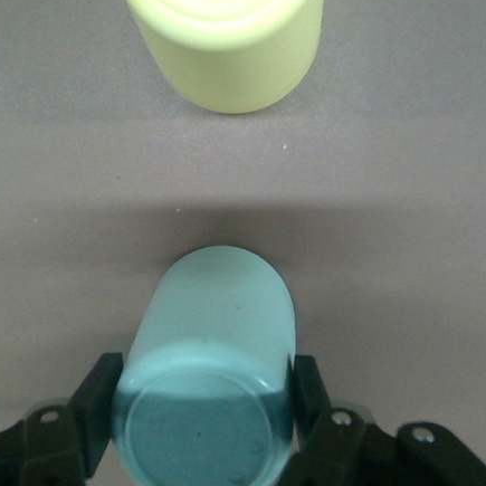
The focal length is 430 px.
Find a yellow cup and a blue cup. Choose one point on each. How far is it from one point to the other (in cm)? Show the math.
Yellow cup: pixel (228, 19), depth ≈ 11.3 cm
Blue cup: pixel (203, 405), depth ≈ 12.7 cm
Offset in the image plane ≈ 10.8 cm
Depth offset = 12.7 - 11.3 = 1.4 cm
Straight-line distance = √(offset in the image plane² + depth offset²) = √(10.8² + 1.4²) = 10.9 cm
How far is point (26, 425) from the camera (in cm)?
11.0
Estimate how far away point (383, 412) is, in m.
0.214
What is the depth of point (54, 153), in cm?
20.2
